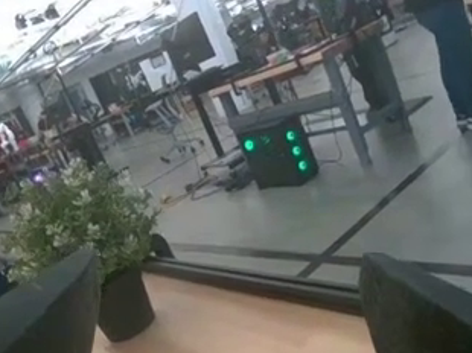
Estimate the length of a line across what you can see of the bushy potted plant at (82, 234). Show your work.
Actual size ≈ 16.1 cm
Edge pixels: (21, 193), (140, 272)
Size in pixels = √((140 − 21)² + (272 − 193)²) = 143 px
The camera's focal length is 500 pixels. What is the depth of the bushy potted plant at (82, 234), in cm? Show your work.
Distance from the camera = focal length × actual size ÷ size in pixels = 500 × 16.1 ÷ 143 = 56.3 cm
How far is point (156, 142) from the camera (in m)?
4.32
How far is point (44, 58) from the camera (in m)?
4.10
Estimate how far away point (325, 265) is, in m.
2.24
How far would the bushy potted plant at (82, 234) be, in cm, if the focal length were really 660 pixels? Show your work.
Distance from the camera = focal length × actual size ÷ size in pixels = 660 × 16.1 ÷ 143 = 74.3 cm
